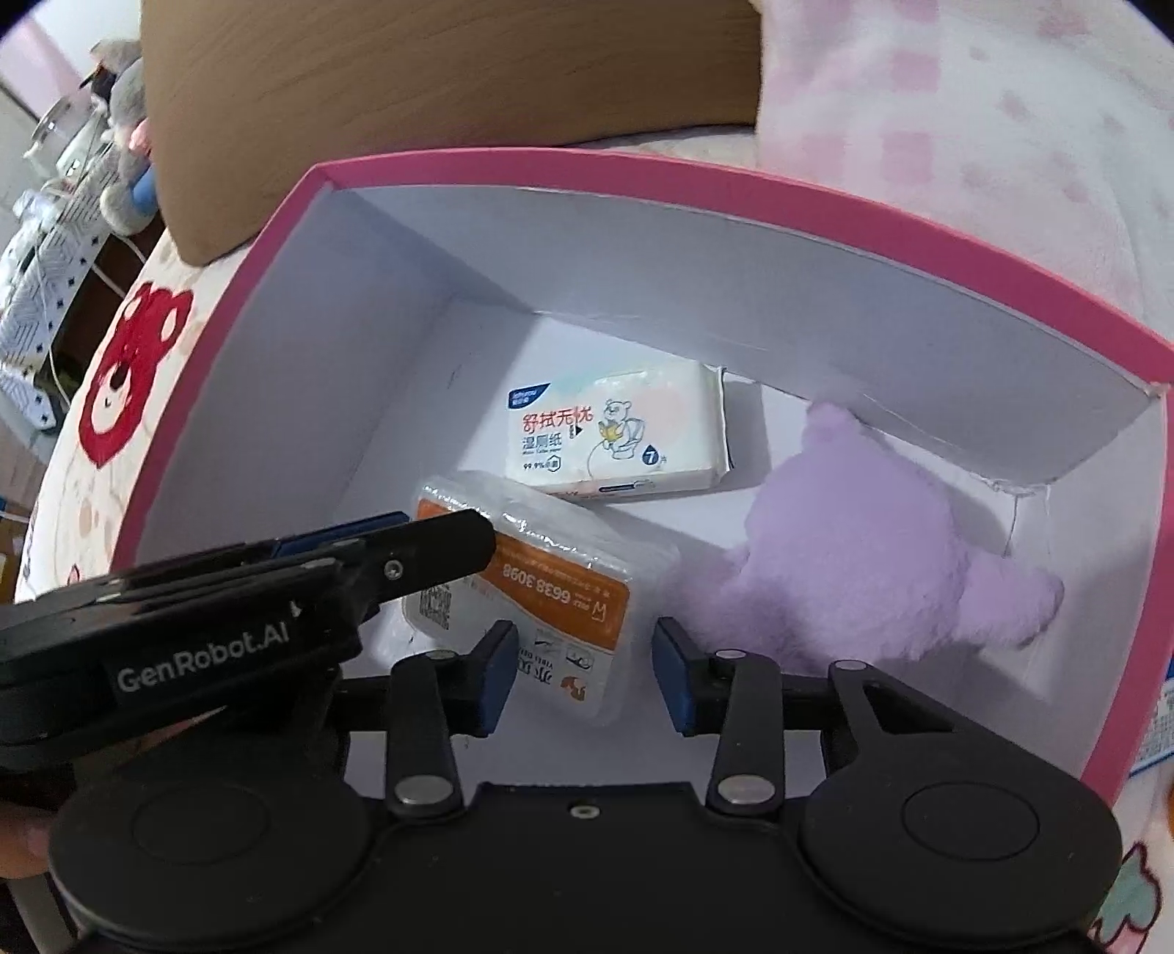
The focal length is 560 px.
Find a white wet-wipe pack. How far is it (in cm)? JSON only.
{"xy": [637, 432], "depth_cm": 18.0}
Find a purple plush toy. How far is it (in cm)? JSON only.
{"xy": [853, 561], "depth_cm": 14.1}
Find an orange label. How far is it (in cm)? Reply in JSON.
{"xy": [577, 601], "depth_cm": 13.8}
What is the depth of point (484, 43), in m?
0.18
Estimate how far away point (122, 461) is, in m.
0.36
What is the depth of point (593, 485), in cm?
18.4
